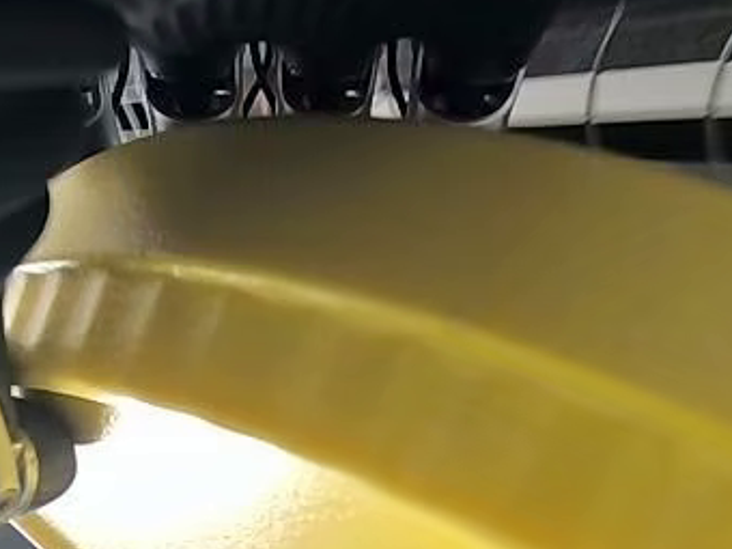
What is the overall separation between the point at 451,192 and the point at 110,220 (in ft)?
0.139

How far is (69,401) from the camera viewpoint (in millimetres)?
93

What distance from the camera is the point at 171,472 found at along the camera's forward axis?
15.7cm

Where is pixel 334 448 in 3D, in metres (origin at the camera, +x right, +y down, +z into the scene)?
(-0.003, 0.017, 0.066)

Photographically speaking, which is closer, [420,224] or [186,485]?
[420,224]

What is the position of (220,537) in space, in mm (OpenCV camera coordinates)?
(-38, 70, 171)

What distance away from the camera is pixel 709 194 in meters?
0.074

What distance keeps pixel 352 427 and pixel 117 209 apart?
0.141ft

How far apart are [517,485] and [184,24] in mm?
65

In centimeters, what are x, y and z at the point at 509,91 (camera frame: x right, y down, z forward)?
(2.0, -2.7, 10.8)

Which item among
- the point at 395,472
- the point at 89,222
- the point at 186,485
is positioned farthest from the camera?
the point at 186,485

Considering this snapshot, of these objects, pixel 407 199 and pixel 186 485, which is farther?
pixel 186 485

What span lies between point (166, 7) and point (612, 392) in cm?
5.8

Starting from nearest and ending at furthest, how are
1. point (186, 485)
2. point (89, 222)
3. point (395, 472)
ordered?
1. point (395, 472)
2. point (89, 222)
3. point (186, 485)

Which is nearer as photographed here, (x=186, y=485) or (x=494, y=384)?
(x=494, y=384)

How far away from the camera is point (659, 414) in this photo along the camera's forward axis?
0.206 feet

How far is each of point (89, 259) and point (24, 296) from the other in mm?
11

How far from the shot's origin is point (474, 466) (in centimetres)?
6.3

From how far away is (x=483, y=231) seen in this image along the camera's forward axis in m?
0.073

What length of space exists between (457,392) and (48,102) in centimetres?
4.7

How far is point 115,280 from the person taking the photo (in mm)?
79

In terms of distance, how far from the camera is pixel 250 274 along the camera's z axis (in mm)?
74

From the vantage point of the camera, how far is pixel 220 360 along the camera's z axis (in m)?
0.072
